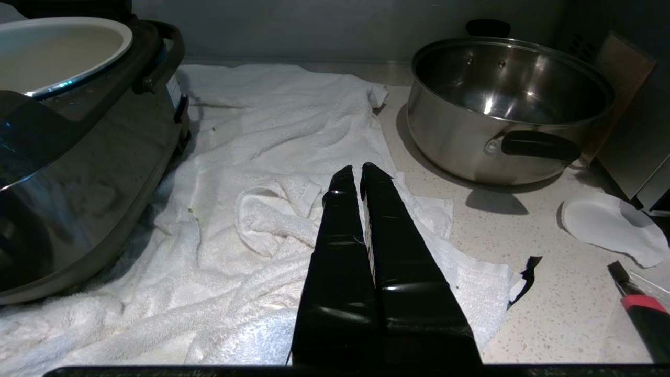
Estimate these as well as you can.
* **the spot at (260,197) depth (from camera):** 398 mm
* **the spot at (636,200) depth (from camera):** 399 mm
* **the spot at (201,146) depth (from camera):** 481 mm
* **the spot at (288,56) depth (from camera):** 644 mm
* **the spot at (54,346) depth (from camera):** 280 mm
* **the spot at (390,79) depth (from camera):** 630 mm
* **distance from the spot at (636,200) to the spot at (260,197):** 454 mm
